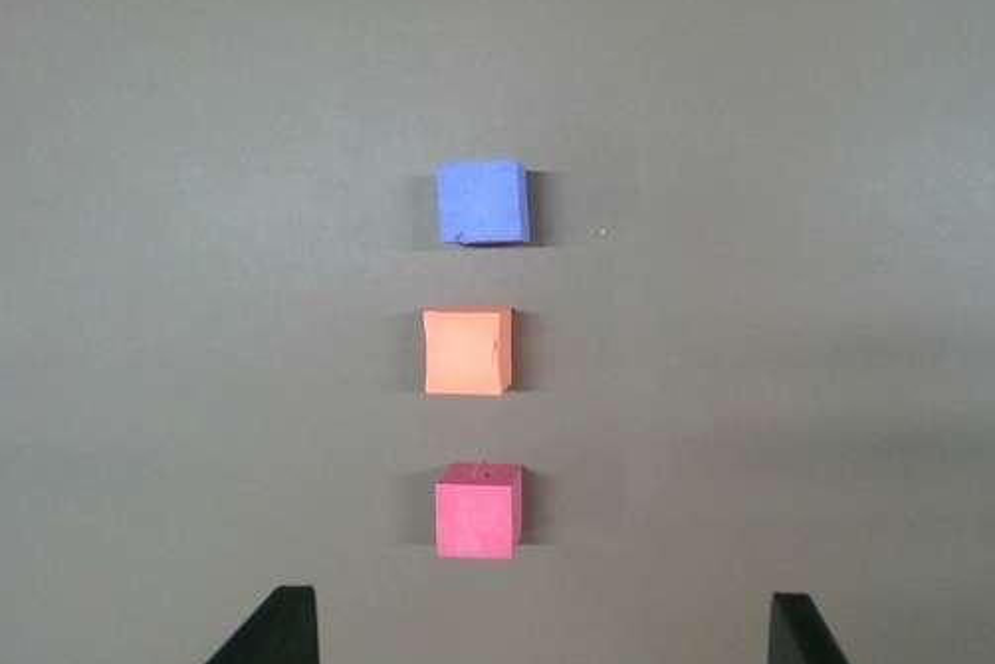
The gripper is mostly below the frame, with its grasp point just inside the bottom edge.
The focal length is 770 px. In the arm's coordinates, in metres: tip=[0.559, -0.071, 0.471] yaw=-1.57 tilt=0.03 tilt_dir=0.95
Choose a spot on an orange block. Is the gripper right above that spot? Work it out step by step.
Orange block: at (464, 337)
Spot straight below the gripper: (597, 381)
Error right in the picture ≈ -0.098 m
Error up in the picture ≈ 0.041 m
Picture right, in the arm's axes = (cos(yaw), sin(yaw)) = (cos(-1.57), sin(-1.57)) = (0.001, -1.000)
Picture up, in the arm's axes = (-sin(yaw), cos(yaw)) = (1.000, 0.001)
Move = error right * picture right + error up * picture up = -0.098 * (0.001, -1.000) + 0.041 * (1.000, 0.001) = (0.041, 0.098) m
Target = tip + move = (0.559, -0.071) + (0.041, 0.098) = (0.600, 0.027) m
Length of the move = sqrt(0.041^2 + 0.098^2) = 0.106 m
Lined up (within 0.02 m)? 0.106 >= 0.02, so no
